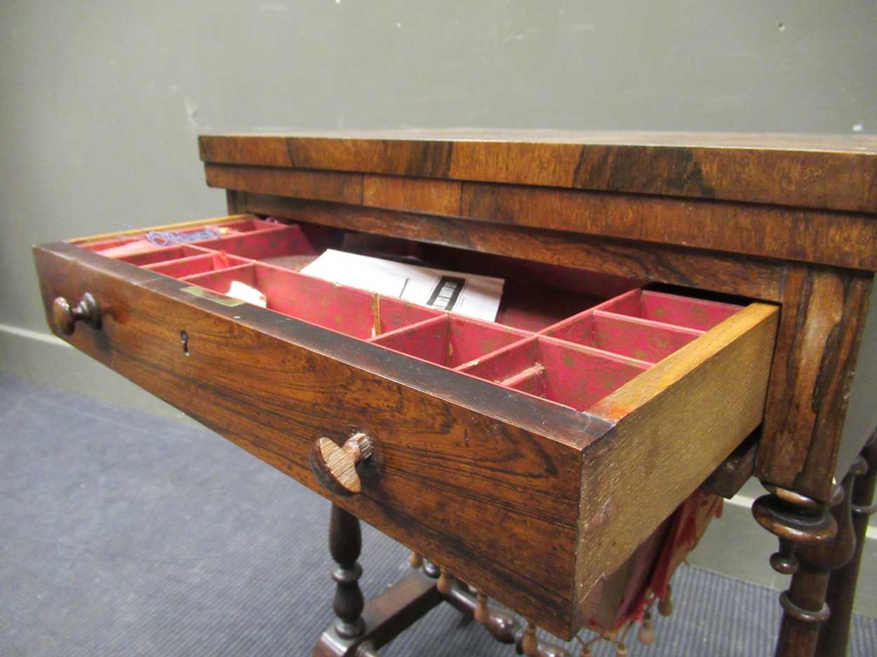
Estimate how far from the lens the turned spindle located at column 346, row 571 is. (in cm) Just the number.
98.7
